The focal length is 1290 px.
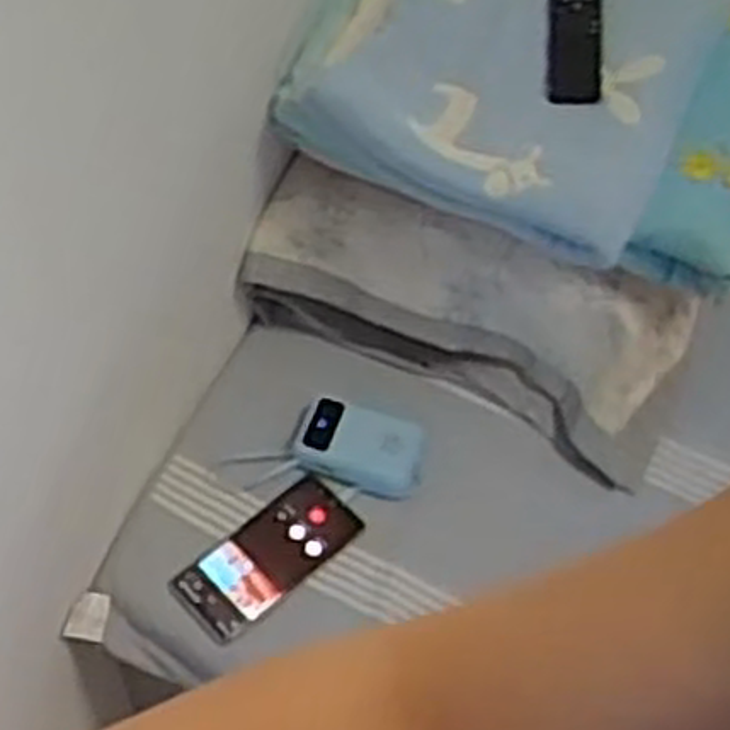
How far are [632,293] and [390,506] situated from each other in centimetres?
26.4

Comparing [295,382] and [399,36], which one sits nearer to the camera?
[399,36]

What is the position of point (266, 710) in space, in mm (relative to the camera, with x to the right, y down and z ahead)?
(-31, 110, 412)

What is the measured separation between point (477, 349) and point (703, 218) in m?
0.24

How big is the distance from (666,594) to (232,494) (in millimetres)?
745

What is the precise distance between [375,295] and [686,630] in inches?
30.33

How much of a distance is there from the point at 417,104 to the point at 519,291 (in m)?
0.19

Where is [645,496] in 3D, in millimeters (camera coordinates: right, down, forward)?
(232, 109, 1098)

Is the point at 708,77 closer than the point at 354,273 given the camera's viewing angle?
Yes

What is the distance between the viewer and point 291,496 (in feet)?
3.60

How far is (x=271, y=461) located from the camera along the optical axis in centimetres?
112.0

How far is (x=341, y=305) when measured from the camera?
116.1 cm

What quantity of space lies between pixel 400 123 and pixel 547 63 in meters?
0.12

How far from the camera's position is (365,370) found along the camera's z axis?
1.18 metres

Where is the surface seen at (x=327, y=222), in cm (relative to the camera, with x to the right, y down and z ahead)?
(-3.2, -12.3, 111.6)

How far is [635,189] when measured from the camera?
0.99 meters

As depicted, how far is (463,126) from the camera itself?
0.99 meters

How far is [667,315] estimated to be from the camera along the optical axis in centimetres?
109.0

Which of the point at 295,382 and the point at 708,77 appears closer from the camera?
the point at 708,77

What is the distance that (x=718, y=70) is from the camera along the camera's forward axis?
3.365ft

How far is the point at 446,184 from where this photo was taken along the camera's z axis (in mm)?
965
